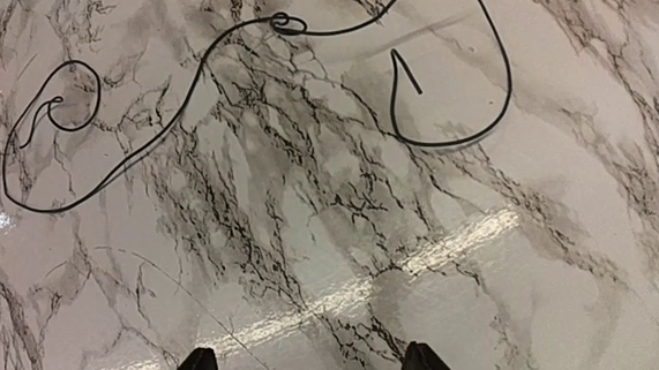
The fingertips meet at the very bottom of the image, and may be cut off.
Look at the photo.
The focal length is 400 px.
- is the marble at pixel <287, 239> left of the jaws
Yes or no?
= Yes.
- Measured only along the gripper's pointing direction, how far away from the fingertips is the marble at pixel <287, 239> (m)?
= 0.095
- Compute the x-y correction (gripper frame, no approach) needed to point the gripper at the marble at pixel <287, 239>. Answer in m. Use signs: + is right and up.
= -0.010, -0.028
